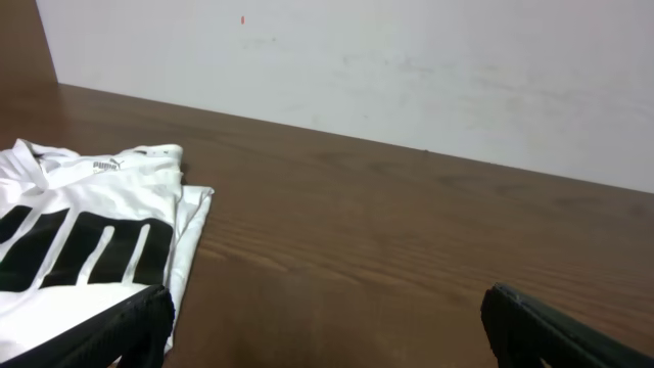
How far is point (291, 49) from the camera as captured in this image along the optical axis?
1.804 feet

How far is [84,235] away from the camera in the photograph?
276 mm

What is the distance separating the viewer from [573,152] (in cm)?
59.5

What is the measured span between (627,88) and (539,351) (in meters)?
0.66

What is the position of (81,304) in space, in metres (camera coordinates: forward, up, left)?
(0.230, -0.084, 0.175)

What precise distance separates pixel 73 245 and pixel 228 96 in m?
0.40

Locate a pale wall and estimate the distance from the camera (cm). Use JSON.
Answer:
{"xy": [357, 61], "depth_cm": 55.0}

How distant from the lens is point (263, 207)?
1.310 ft

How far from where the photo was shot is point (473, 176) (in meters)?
0.56

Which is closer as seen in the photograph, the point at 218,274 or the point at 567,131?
the point at 218,274

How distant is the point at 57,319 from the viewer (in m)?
0.22

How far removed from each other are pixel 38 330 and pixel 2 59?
1.820 feet

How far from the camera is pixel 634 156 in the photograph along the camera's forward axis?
589mm

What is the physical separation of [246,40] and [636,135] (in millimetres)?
686

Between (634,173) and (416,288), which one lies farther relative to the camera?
(634,173)

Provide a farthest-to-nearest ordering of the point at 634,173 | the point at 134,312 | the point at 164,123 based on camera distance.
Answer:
the point at 634,173
the point at 164,123
the point at 134,312

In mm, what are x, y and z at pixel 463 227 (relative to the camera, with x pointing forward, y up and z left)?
(430, -55, -173)

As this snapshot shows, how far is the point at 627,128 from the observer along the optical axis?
22.17 inches
